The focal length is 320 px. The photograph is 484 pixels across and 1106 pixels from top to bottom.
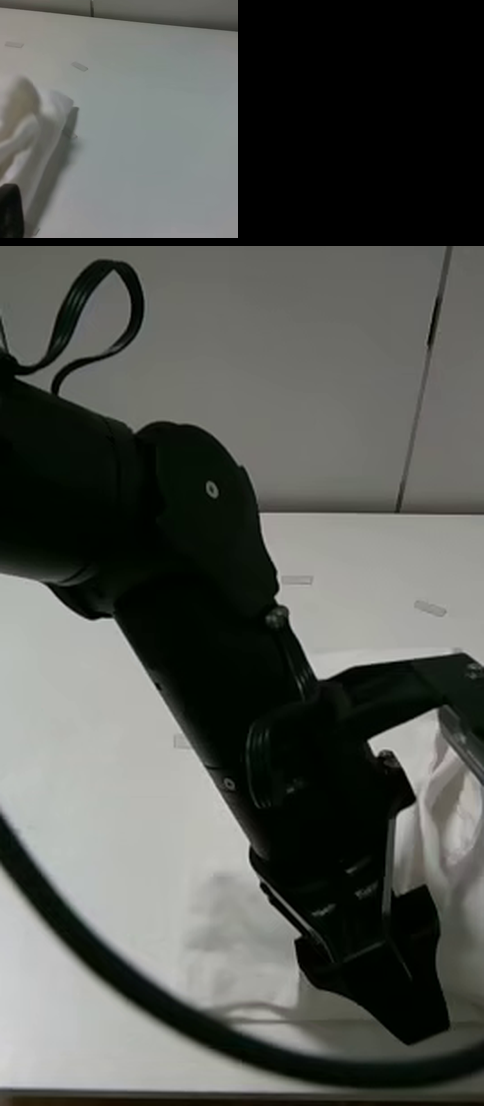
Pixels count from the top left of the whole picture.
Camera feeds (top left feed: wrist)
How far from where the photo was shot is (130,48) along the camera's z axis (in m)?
0.61

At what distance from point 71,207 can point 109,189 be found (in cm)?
5.0

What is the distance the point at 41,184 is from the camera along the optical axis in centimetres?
38.5

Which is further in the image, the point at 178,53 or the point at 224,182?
the point at 178,53

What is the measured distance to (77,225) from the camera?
356 millimetres

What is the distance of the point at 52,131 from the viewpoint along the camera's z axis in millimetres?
418

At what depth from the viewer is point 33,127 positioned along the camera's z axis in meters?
0.38

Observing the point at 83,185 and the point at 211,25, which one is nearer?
the point at 83,185

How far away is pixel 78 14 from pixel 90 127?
32.8cm

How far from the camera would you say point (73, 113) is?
48.1 cm

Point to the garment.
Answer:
(1, 132)

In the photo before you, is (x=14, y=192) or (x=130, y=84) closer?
(x=14, y=192)

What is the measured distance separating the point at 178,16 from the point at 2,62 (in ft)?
1.18

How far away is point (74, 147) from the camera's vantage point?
431 mm

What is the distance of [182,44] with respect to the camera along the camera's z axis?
0.62m

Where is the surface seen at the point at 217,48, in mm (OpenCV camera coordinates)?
(189, -136, 619)

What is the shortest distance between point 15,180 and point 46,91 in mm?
175

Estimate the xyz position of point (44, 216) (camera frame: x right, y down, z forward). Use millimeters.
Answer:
(-81, 107, 360)
